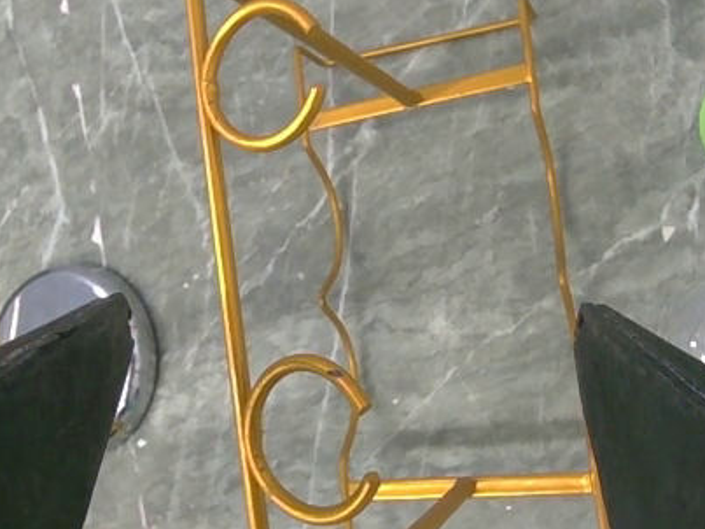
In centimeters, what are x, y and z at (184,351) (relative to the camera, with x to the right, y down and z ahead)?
(-12.3, 6.3, 56.7)

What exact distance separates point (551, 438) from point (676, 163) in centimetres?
18.3

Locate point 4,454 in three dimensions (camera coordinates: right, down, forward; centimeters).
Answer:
(-4.6, 2.5, 10.4)

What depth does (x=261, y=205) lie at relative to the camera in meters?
0.55

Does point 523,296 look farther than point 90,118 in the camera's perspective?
No

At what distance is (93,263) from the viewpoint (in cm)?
60.1

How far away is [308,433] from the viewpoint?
0.53 m

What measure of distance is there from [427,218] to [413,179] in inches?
1.10

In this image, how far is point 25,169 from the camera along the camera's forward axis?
63.0cm

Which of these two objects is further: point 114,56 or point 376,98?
point 114,56

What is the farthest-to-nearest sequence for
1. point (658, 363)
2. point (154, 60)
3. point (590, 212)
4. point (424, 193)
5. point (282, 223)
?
point (154, 60)
point (282, 223)
point (424, 193)
point (590, 212)
point (658, 363)

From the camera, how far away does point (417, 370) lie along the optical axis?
19.77 inches

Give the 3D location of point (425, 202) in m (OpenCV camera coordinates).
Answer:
(0.049, -0.042, 0.504)

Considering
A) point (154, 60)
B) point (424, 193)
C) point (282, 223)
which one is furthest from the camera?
point (154, 60)

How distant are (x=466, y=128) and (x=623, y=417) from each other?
1.296 ft

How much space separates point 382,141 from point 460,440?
20.4 centimetres

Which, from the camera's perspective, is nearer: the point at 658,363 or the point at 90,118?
the point at 658,363

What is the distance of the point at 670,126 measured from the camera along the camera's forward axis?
0.45 m

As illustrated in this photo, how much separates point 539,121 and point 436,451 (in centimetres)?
22.1

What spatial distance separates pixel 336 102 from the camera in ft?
1.74

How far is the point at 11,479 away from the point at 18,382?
0.042 ft

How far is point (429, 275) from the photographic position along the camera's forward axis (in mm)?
502

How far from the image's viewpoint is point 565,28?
474mm
